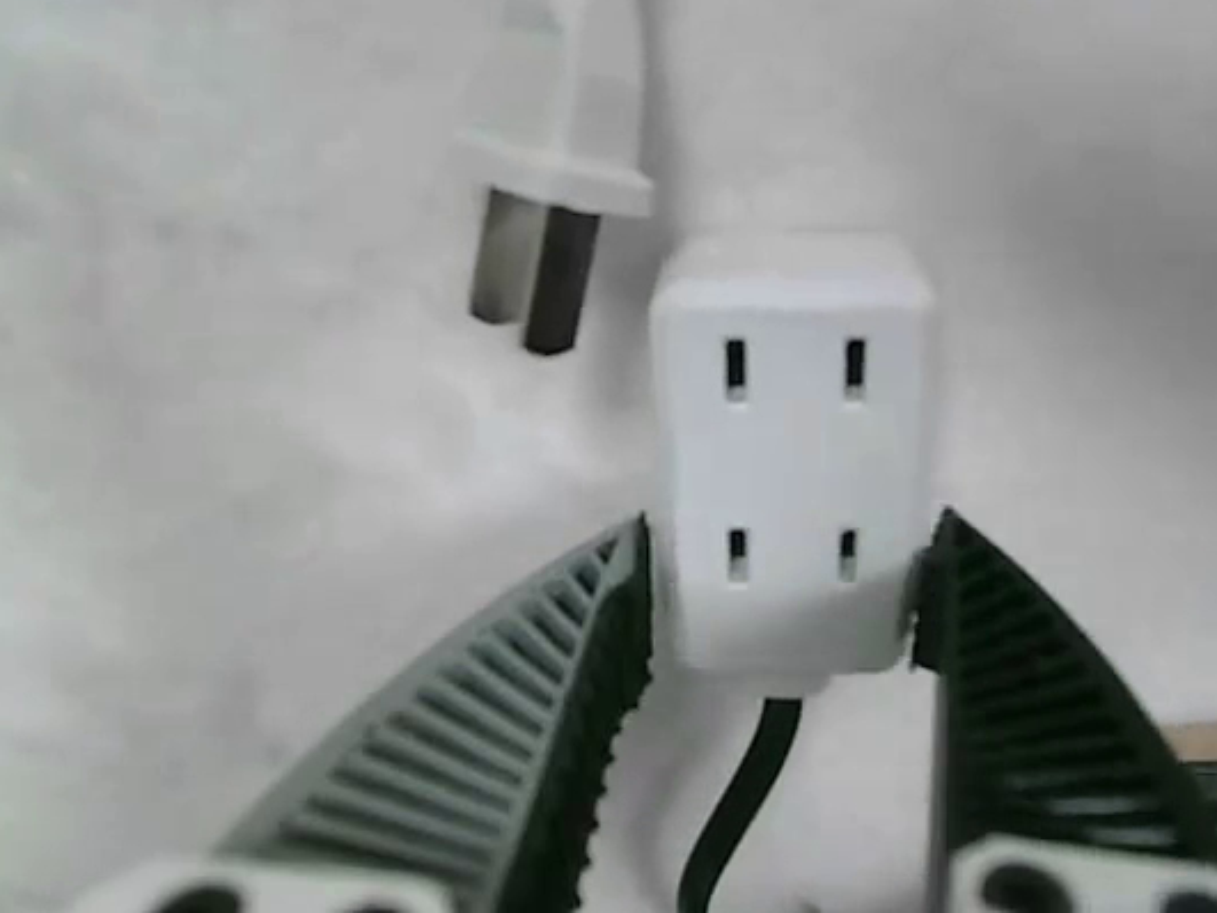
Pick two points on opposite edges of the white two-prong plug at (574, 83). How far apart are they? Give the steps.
Real size: about 1.6 cm
Edges: (482, 83), (643, 84)
Size in pixels = sqrt((643 - 482)^2 + (84 - 83)^2) = 161 px
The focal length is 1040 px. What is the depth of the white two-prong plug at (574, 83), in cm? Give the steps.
Distance = focal length * real size / size in pixels = 1040 * 1.6 / 161 = 10.3 cm
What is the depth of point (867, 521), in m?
0.109
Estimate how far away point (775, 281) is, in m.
0.100
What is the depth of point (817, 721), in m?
0.140
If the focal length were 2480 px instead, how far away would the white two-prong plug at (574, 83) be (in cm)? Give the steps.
Distance = focal length * real size / size in pixels = 2480 * 1.6 / 161 = 24.6 cm
